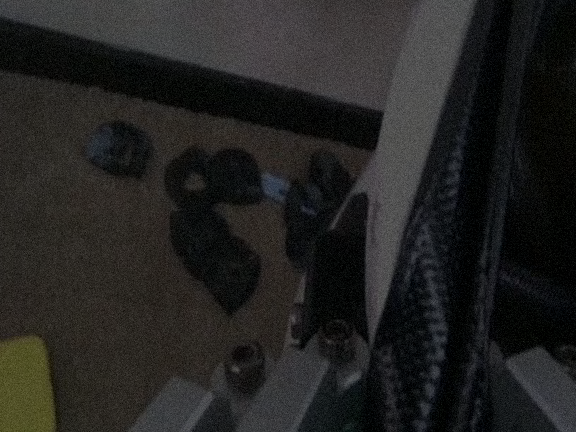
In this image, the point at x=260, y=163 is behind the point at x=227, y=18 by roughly 92 mm.
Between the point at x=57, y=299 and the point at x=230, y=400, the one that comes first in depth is the point at x=230, y=400.
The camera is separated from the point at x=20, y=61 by 471 mm.
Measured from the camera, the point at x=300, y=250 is 529 mm away.
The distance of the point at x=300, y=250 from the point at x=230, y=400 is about 443 mm.
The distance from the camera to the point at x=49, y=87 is 508 mm.
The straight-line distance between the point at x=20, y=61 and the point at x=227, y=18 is 200 mm.
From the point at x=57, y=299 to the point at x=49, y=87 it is 178 mm.
